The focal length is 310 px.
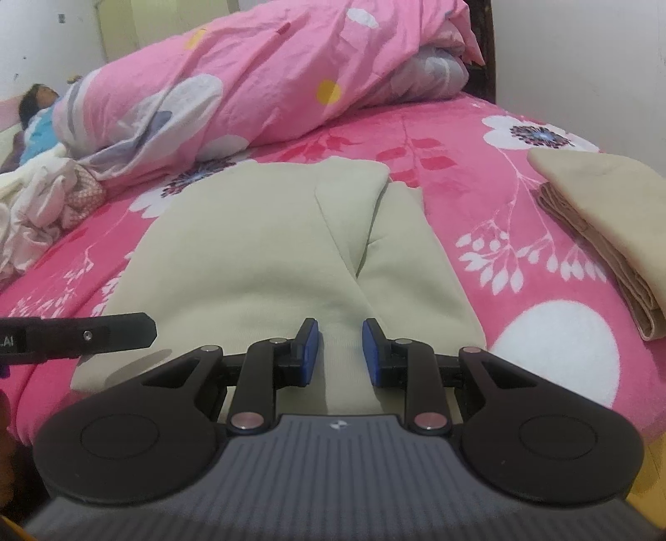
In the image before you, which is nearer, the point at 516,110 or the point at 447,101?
the point at 447,101

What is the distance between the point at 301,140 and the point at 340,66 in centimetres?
17.3

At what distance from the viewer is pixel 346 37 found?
515 mm

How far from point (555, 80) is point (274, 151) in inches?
55.09

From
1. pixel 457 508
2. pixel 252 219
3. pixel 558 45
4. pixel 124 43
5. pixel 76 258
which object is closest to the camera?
pixel 457 508

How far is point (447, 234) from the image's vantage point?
9.90 inches

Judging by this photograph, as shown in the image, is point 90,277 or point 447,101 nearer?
point 90,277

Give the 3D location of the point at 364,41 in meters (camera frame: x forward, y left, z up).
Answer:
(0.523, -0.052, 0.443)

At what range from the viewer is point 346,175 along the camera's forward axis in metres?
0.243

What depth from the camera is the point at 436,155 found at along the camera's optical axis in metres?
0.400

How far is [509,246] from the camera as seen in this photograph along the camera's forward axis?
0.735ft

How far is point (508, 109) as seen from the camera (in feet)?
4.969

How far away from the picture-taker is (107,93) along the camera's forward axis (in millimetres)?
406

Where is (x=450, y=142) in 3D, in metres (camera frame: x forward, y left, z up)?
(0.436, -0.171, 0.179)

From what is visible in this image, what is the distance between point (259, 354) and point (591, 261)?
0.247 metres

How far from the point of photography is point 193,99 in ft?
1.412

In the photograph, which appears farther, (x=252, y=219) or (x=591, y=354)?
(x=252, y=219)

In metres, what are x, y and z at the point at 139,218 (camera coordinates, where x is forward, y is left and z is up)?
(0.413, 0.309, 0.063)

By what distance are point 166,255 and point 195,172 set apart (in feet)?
1.215

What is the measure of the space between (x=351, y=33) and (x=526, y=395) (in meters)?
0.673

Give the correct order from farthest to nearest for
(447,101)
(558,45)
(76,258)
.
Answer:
(558,45) > (447,101) > (76,258)

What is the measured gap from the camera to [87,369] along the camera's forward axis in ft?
0.388

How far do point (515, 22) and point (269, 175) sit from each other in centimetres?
176.0
